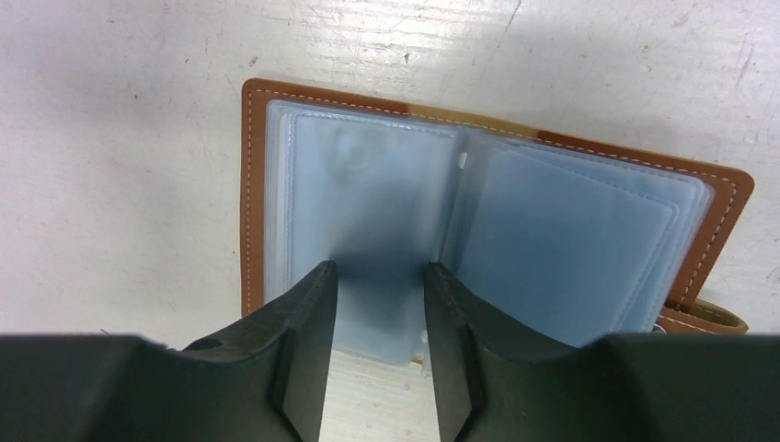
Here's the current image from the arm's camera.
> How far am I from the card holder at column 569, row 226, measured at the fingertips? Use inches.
3
